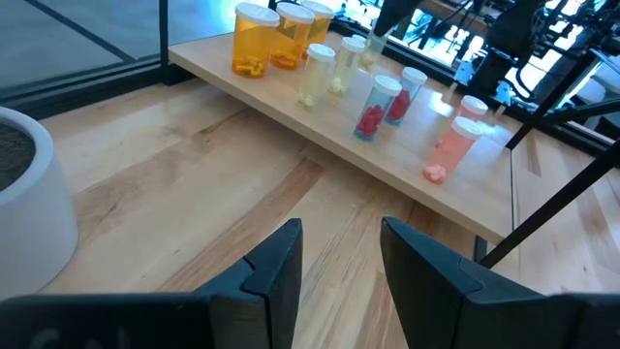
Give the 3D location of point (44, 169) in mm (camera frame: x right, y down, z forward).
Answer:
(-129, -4, 149)

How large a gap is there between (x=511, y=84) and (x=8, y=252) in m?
0.777

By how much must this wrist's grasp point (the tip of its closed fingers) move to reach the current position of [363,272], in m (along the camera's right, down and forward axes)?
(0.030, 0.056, 0.136)

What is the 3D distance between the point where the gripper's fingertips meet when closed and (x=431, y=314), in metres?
0.045

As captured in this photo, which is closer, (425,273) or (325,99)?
(425,273)

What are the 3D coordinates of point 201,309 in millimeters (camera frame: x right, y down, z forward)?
(-13, 15, 35)

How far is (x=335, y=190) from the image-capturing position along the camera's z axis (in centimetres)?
30.9

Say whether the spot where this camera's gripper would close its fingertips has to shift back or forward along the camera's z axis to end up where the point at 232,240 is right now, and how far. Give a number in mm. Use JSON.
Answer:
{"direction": "forward", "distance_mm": 124}

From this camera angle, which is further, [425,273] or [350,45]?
[350,45]

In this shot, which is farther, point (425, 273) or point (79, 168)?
point (79, 168)

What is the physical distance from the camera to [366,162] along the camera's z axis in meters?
0.292

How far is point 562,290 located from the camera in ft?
0.997

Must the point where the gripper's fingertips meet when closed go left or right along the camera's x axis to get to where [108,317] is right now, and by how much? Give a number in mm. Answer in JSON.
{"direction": "left", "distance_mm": 33}

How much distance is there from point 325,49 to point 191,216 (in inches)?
7.68

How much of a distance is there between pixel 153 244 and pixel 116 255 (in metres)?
0.022

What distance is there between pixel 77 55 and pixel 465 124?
4.896 ft

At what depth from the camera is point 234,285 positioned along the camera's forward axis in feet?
0.201

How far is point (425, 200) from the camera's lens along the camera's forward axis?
0.925ft

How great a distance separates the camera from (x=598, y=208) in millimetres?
450

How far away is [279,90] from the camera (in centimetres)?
33.6

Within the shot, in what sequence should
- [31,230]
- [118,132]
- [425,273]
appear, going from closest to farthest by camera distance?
[425,273]
[31,230]
[118,132]

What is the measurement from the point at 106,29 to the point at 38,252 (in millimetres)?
1774

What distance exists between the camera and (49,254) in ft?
0.552

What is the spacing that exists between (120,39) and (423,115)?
1.625 metres

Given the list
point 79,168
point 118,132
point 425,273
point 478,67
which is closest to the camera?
point 425,273

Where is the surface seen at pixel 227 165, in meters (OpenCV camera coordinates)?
(-0.079, -0.011, 0.290)

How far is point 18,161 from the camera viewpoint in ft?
0.572
